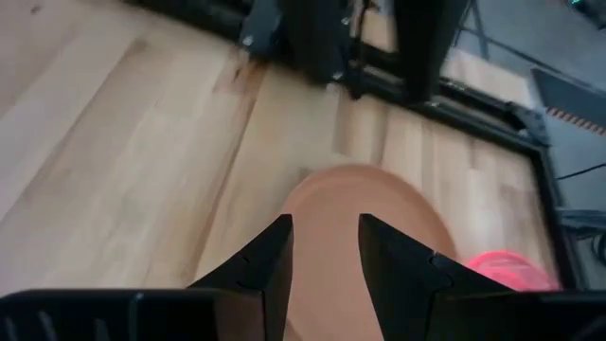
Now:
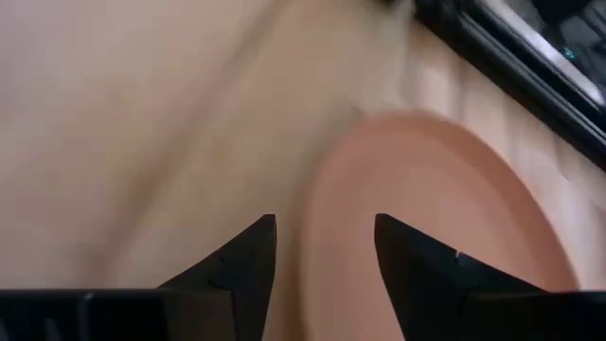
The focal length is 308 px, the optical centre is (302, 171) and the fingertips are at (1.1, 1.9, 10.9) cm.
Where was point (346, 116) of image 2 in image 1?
[297, 175]
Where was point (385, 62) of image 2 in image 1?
[321, 131]
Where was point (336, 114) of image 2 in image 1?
[290, 172]
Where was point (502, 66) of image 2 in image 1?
[414, 106]
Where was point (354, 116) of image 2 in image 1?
[302, 173]
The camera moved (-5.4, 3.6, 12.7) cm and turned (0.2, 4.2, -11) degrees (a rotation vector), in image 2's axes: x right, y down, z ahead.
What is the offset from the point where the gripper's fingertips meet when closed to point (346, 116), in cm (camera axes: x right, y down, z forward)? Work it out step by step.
Same point in image 1: (297, 175)
Lens distortion: small
Without the rotation = (297, 175) rotated by (-0.2, -4.2, 11) degrees = (274, 173)
Shift in x = 274 − 346 = -72 px
Pixels from centre = 274 − 302 = -28 px
Depth = (focal length × move right − pixels from centre × move ahead) / shift = (308 × (-5.4) − (-28) × 12.7) / (-72) = (-1663.2 − (-355.6)) / (-72) = -1307.6 / (-72) = 18.2 cm
Right of the camera = (x − centre x) × depth / focal length = (346 − 302) × 18.2 / 308 = 2.6 cm
Down from the camera = (y − centre y) × depth / focal length = (116 − 171) × 18.2 / 308 = -3.2 cm
Offset = (right, down, depth) − fingertips = (2.6, -3.2, 18.2) − (1.1, 1.9, 10.9) = (1.5, -5.1, 7.3) cm
Would closing now pinch that exact spot? no
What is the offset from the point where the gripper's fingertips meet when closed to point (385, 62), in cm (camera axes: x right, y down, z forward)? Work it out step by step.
Same point in image 1: (321, 131)
Lens distortion: small
Without the rotation = (321, 131) rotated by (-0.2, -4.2, 11) degrees = (306, 134)
Shift in x = 306 − 385 = -79 px
Pixels from centre = 306 − 302 = 4 px
Depth = (focal length × move right − pixels from centre × move ahead) / shift = (308 × (-5.4) − 4 × 12.7) / (-79) = (-1663.2 − 50.8) / (-79) = -1714 / (-79) = 21.7 cm
Right of the camera = (x − centre x) × depth / focal length = (385 − 302) × 21.7 / 308 = 5.8 cm
Down from the camera = (y − centre y) × depth / focal length = (62 − 171) × 21.7 / 308 = -7.7 cm
Offset = (right, down, depth) − fingertips = (5.8, -7.7, 21.7) − (1.1, 1.9, 10.9) = (4.7, -9.6, 10.8) cm
Would closing now pinch that exact spot? no
